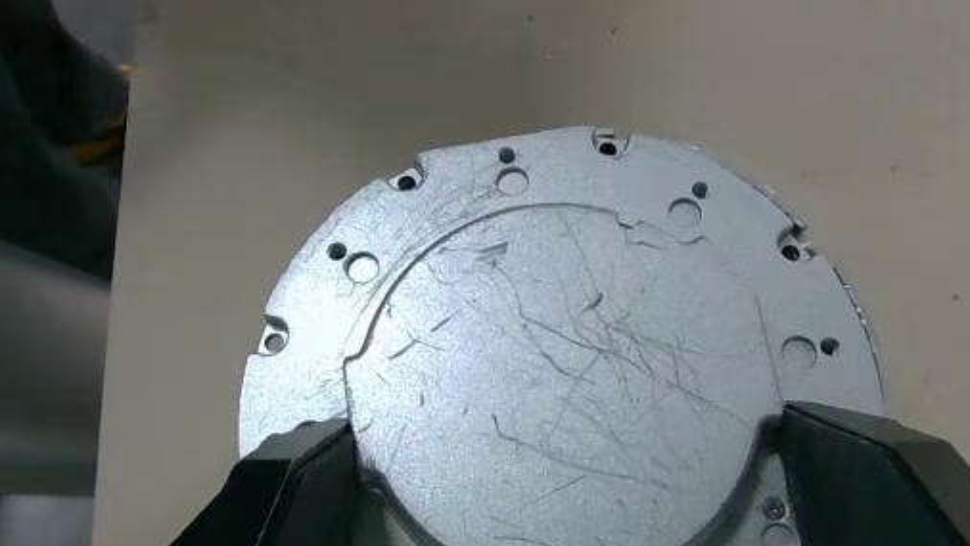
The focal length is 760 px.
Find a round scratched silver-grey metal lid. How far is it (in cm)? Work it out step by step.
Pixel: (560, 324)
Edges: (259, 344), (785, 498)
Span in the image = sqrt((785 - 259)^2 + (498 - 344)^2) = 548 px
Real span: about 7.5 cm
Distance = focal length * real span / span in the image = 760 * 7.5 / 548 = 10.4 cm
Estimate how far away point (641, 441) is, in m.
0.097
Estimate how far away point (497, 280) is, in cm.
10.4
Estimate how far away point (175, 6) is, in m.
0.188
